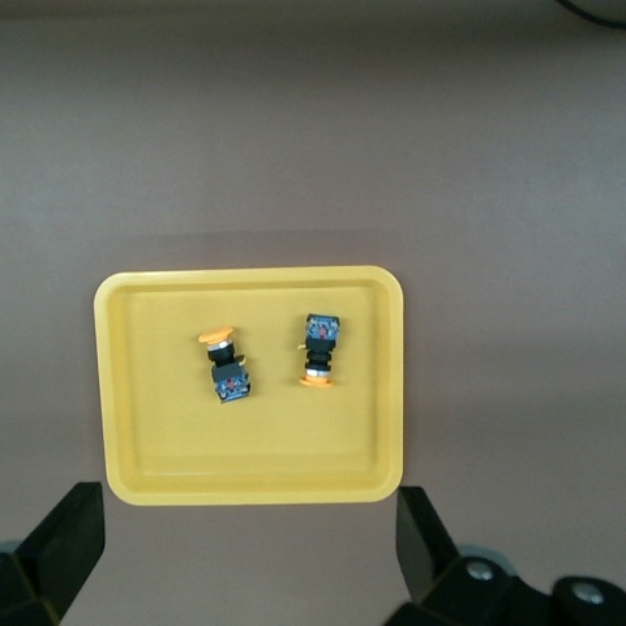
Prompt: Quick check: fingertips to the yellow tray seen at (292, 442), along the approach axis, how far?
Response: 41.3 centimetres

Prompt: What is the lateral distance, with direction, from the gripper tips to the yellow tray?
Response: right: 1.9 centimetres

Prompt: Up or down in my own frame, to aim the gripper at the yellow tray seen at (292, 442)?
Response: down

